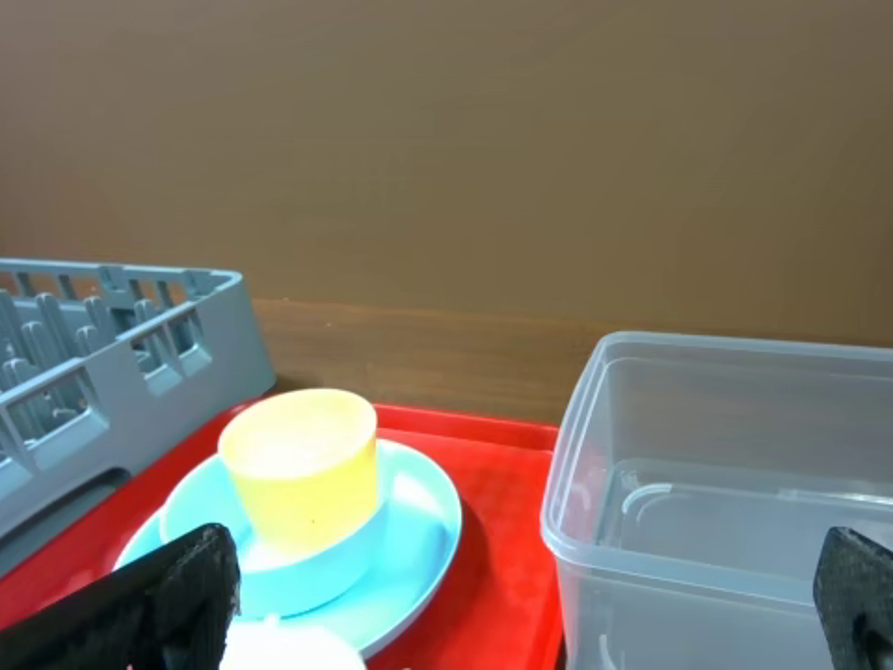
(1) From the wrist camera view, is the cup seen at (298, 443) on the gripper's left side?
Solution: Yes
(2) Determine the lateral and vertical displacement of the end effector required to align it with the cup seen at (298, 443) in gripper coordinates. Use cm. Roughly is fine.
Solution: Left by 11 centimetres; down by 10 centimetres
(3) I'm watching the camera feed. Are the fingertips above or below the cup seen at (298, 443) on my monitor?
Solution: Below
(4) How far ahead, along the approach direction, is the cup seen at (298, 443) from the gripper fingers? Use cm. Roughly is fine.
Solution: 18 centimetres
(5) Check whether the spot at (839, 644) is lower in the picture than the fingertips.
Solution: Yes
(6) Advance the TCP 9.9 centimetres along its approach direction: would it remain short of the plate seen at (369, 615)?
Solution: Yes
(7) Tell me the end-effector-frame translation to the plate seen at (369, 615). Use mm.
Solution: Left by 77 millimetres; down by 176 millimetres; forward by 137 millimetres
